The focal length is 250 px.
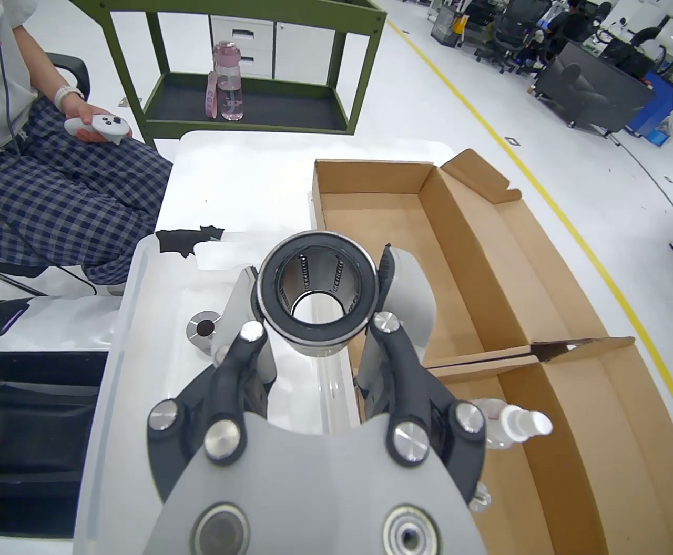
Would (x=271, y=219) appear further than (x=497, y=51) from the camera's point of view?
No

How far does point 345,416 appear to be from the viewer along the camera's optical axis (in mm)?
199

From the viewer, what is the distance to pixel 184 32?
2.263 metres

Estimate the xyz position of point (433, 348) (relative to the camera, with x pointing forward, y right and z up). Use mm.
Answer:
(326, 140, -105)

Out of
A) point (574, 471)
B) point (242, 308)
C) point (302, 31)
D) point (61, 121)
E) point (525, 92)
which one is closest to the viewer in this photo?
point (242, 308)

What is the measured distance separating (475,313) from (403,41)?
4301mm

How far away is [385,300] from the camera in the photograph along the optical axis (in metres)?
0.102

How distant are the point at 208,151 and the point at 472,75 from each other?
12.570 ft

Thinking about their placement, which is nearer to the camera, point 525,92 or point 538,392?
point 538,392

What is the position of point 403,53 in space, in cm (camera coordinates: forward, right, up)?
(289.5, 93.9, 262.1)

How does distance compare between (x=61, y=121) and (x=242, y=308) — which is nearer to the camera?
(x=242, y=308)

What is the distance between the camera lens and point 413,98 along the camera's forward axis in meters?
2.215

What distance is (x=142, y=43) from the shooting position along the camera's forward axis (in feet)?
6.714

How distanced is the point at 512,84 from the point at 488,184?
4.098 m

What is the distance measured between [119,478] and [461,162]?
0.620 metres

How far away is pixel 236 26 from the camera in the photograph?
4.881 feet

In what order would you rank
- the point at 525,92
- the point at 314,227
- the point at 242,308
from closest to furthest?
1. the point at 242,308
2. the point at 314,227
3. the point at 525,92

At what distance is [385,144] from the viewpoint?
0.559m

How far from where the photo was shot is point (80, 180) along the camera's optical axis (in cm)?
51.1

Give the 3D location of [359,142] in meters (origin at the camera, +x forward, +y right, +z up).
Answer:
(0.551, 0.073, 0.281)

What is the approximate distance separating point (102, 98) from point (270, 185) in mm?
1945

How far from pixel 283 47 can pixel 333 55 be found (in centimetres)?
91.5

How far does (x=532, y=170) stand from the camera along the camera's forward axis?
189.1cm
